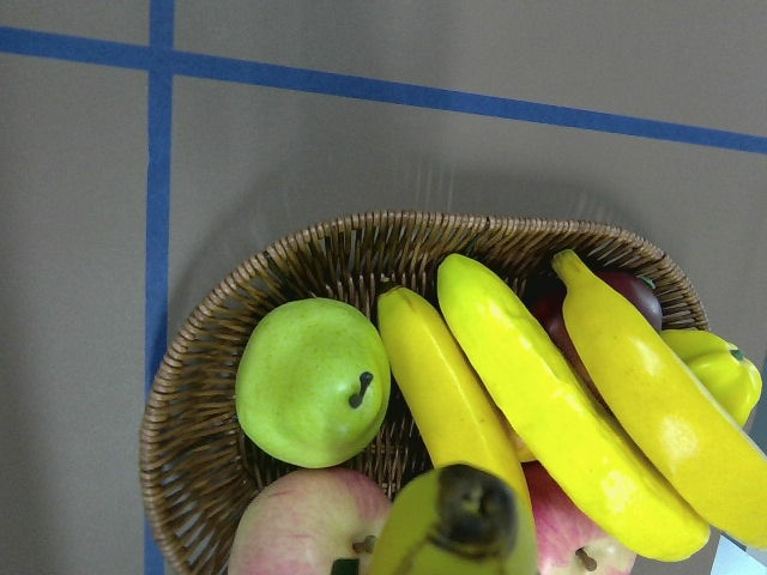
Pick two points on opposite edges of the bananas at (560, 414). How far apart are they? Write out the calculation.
Real size ≈ 3.5 cm
Edge pixels: (525, 444), (587, 392)
Size in the image = sqrt((587 - 525)^2 + (444 - 392)^2) = 81 px
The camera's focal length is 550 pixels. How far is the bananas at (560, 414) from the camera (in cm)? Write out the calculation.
Distance from the camera = focal length * real size / size in the image = 550 * 3.5 / 81 = 23.8 cm
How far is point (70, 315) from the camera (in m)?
0.263
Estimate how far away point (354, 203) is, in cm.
29.1
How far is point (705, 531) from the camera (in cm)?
21.6
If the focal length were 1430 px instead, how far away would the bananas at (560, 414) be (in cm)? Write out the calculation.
Distance from the camera = focal length * real size / size in the image = 1430 * 3.5 / 81 = 61.8 cm
